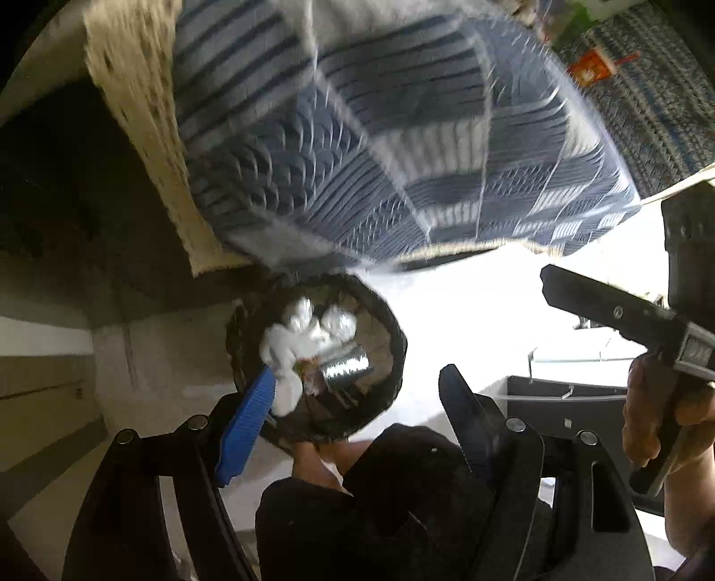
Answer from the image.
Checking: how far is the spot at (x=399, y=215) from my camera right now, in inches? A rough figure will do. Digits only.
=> 10
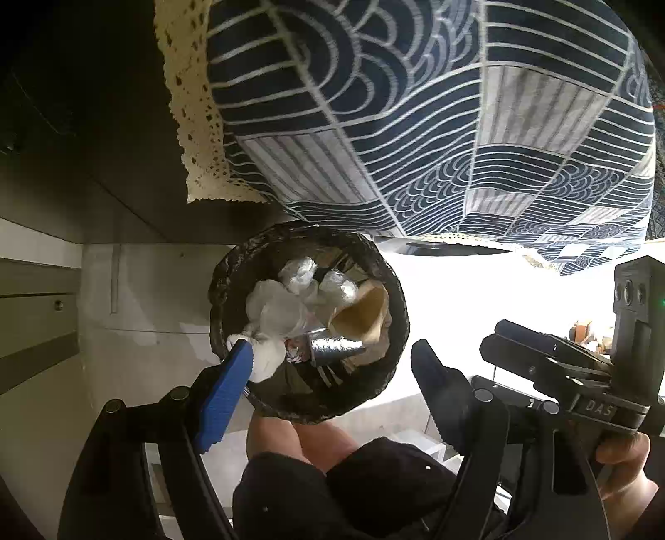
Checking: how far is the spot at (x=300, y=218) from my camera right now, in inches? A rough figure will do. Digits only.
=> 8
